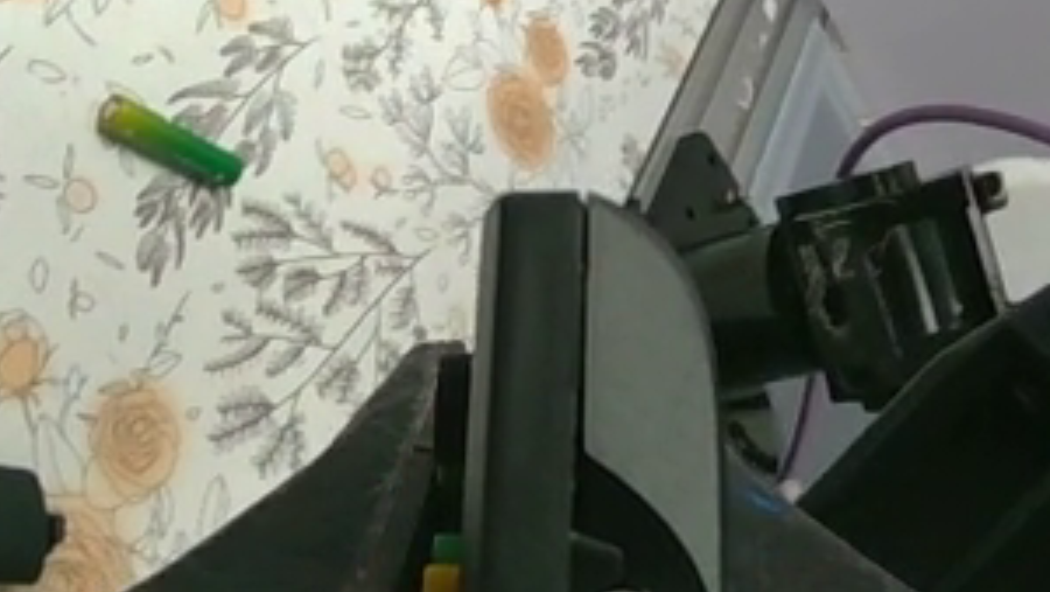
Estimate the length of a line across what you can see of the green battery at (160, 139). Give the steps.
Physical size: about 4.4 cm
Edges: (100, 109), (237, 178)
Size in the image = sqrt((237 - 100)^2 + (178 - 109)^2) = 153 px
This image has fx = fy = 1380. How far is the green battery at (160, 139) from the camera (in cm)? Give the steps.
Distance = focal length * physical size / size in the image = 1380 * 4.4 / 153 = 39.7 cm
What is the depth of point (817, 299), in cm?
49.0
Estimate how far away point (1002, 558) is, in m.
0.17
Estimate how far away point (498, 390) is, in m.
0.08
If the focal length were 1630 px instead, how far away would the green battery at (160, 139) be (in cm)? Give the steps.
Distance = focal length * physical size / size in the image = 1630 * 4.4 / 153 = 46.9 cm
